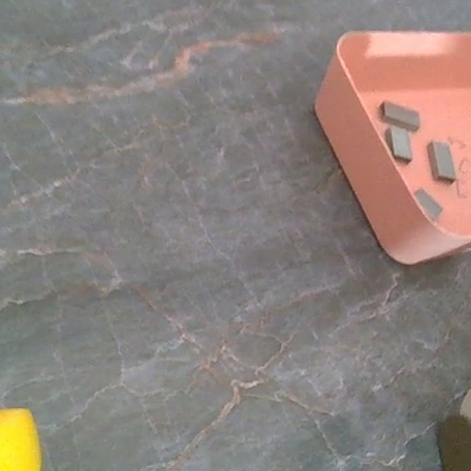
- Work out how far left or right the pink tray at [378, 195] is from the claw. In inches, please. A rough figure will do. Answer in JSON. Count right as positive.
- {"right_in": 2}
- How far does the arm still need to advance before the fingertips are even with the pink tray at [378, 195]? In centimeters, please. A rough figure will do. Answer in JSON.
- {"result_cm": 19}
